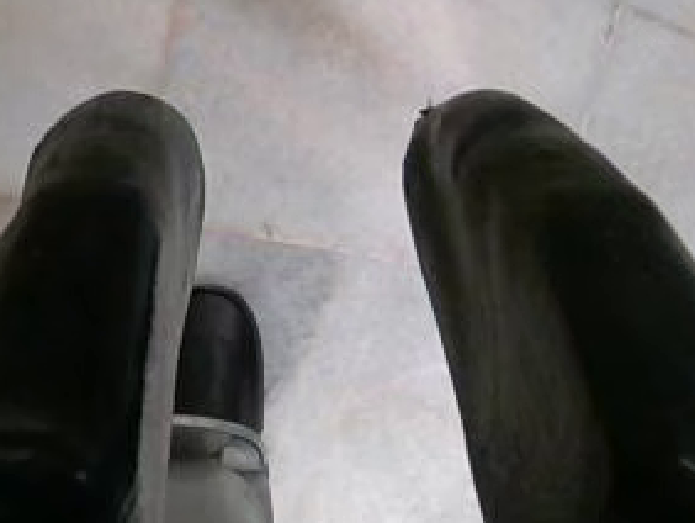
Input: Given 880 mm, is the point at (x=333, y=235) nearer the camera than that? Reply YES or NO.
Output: YES
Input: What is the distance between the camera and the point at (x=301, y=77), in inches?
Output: 25.3 in
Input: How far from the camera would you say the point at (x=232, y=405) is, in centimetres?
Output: 58.8 cm
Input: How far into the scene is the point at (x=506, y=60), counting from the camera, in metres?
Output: 0.659 m
